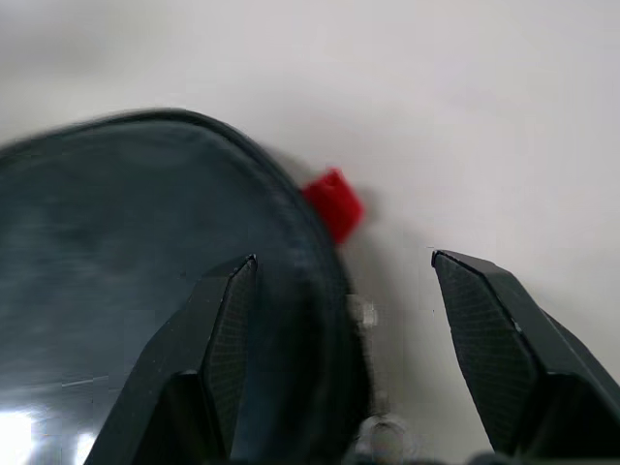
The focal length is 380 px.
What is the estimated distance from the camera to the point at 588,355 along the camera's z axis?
6.4 centimetres

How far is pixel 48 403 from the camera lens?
100mm

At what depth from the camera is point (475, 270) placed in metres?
0.081

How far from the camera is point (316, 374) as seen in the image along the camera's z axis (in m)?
0.093

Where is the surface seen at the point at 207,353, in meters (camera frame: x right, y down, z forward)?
(-0.016, 0.020, 0.064)

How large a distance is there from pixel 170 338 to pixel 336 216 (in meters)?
0.071

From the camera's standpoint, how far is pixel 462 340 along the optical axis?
0.282ft

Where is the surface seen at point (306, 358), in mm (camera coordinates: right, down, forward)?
(0, 32, 96)

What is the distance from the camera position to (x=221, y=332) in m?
0.070

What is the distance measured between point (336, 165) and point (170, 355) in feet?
0.343

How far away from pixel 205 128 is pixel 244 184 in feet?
0.100

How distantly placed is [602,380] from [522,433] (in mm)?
16

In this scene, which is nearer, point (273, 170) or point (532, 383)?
point (532, 383)

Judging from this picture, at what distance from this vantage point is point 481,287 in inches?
3.01

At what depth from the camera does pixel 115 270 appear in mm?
117

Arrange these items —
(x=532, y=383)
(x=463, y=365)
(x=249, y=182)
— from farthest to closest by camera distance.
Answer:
(x=249, y=182) > (x=463, y=365) > (x=532, y=383)

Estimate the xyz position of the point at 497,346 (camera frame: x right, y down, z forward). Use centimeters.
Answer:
(3.6, 2.1, 7.0)

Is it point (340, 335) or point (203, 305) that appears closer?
point (203, 305)

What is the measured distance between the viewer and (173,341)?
0.067 metres

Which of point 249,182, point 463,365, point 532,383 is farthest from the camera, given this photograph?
point 249,182

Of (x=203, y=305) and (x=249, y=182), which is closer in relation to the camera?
(x=203, y=305)

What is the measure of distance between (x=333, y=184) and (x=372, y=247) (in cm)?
2.6

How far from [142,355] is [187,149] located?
0.086 m
